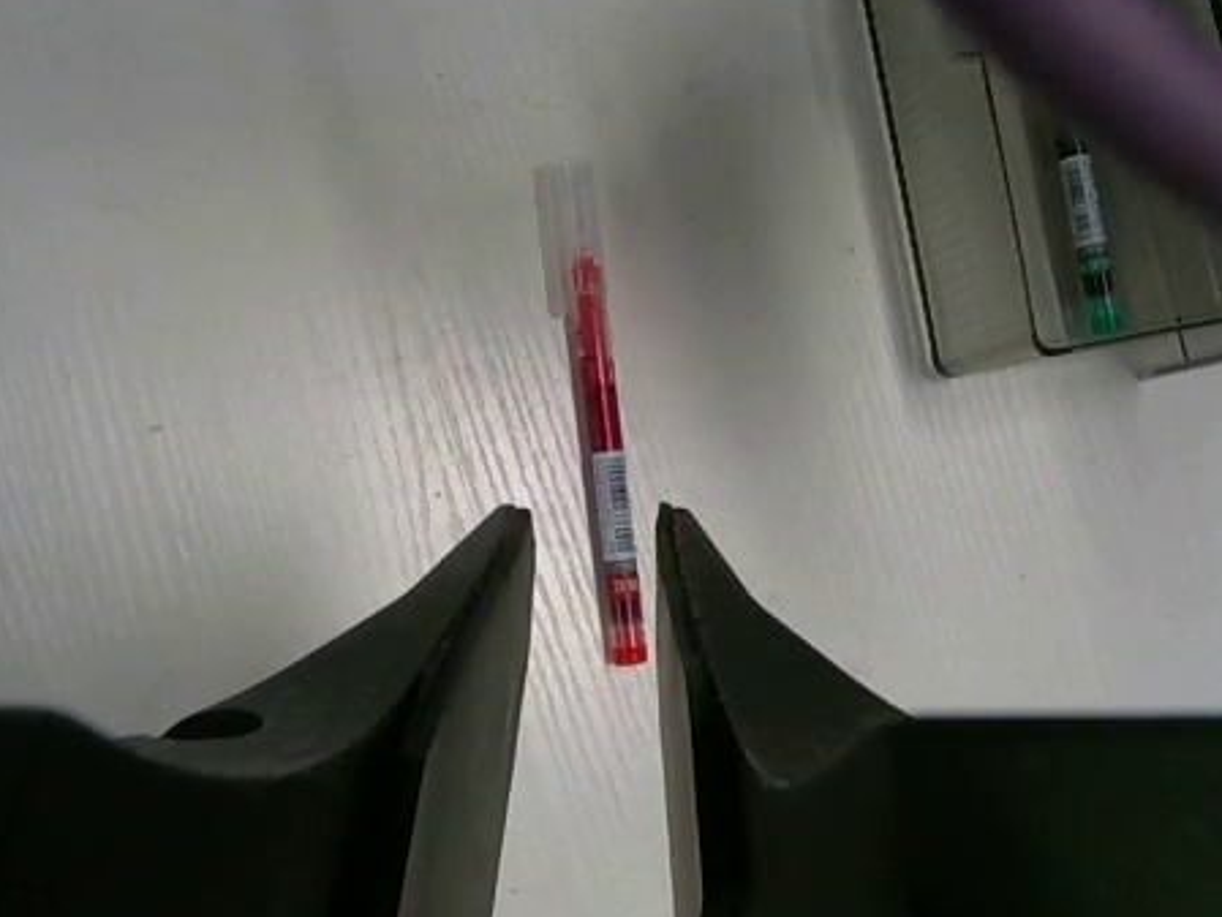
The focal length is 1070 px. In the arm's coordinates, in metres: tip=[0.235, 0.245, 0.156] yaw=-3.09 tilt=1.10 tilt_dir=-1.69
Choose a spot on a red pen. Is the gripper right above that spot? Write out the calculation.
Red pen: pixel (562, 183)
Going straight down, the gripper lands at: (439, 571)
Offset right in the picture ≈ 0.030 m
Offset up in the picture ≈ 0.111 m
Picture right, in the arm's axes = (cos(yaw), sin(yaw)) = (cos(-3.09), sin(-3.09)) = (-0.999, -0.052)
Picture up, in the arm's axes = (-sin(yaw), cos(yaw)) = (0.052, -0.999)
Move = offset right · picture right + offset up · picture up = 0.030 · (-0.999, -0.052) + 0.111 · (0.052, -0.999) = (-0.024, -0.112) m
Goal = tip + move = (0.235, 0.245) + (-0.024, -0.112) = (0.211, 0.133) m
Length of the move = √((-0.024)² + (-0.112)²) = 0.115 m
Lined up (within 0.02 m)? 0.115 ≥ 0.02, so no
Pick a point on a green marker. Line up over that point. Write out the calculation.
Green marker: pixel (1106, 317)
Going straight down, the gripper lands at: (439, 571)
Offset right in the picture ≈ 0.215 m
Offset up in the picture ≈ 0.088 m
Picture right, in the arm's axes = (cos(yaw), sin(yaw)) = (cos(-3.09), sin(-3.09)) = (-0.999, -0.052)
Picture up, in the arm's axes = (-sin(yaw), cos(yaw)) = (0.052, -0.999)
Move = offset right · picture right + offset up · picture up = 0.215 · (-0.999, -0.052) + 0.088 · (0.052, -0.999) = (-0.210, -0.099) m
Goal = tip + move = (0.235, 0.245) + (-0.210, -0.099) = (0.025, 0.146) m
Length of the move = √((-0.210)² + (-0.099)²) = 0.232 m
Lined up before the move (within 0.02 m)? 0.232 ≥ 0.02, so no
